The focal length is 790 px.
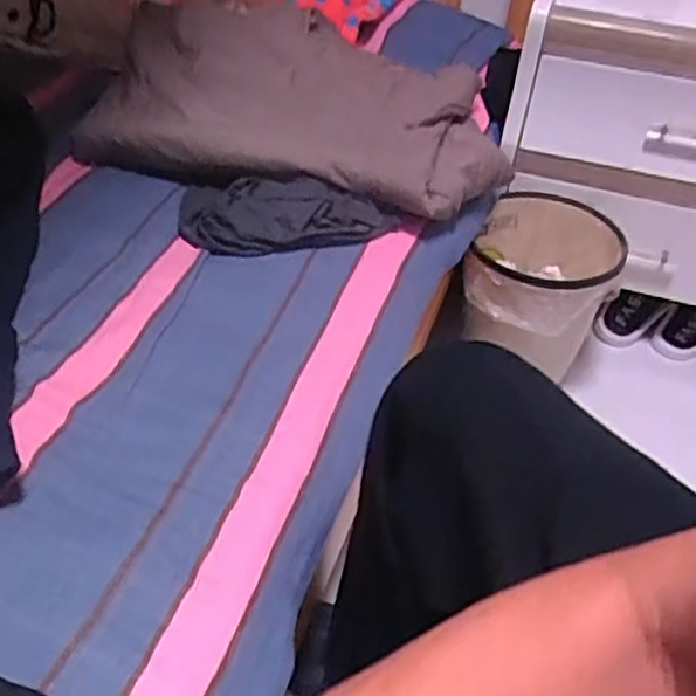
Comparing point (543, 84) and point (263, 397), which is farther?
point (543, 84)

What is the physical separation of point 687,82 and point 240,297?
67.9cm

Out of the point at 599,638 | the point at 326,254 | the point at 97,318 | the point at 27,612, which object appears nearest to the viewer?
the point at 599,638

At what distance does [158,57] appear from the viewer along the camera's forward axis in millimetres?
1066

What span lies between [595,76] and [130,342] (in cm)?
75.1

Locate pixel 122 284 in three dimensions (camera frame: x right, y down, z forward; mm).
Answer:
(-249, -70, 864)

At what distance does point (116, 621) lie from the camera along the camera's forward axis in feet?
1.85

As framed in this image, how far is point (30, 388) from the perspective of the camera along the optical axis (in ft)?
2.46

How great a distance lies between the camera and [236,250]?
91.4 centimetres

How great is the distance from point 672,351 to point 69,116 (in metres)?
1.04

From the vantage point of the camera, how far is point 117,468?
675 millimetres

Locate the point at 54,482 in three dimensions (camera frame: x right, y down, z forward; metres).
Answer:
(-0.250, 0.114, 0.661)

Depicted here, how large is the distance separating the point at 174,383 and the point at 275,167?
0.34 m

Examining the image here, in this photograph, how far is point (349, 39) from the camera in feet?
3.97

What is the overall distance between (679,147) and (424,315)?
469 mm

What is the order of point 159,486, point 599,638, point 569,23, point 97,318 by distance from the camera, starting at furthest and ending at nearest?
point 569,23, point 97,318, point 159,486, point 599,638

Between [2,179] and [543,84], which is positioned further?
[543,84]

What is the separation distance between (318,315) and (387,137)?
0.810 feet

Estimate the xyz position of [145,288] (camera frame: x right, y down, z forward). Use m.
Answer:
(-0.221, -0.065, 0.856)

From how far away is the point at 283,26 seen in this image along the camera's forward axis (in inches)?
45.21

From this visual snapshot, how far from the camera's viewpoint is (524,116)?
47.19 inches

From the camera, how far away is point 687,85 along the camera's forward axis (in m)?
1.08

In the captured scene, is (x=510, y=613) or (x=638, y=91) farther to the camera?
(x=638, y=91)
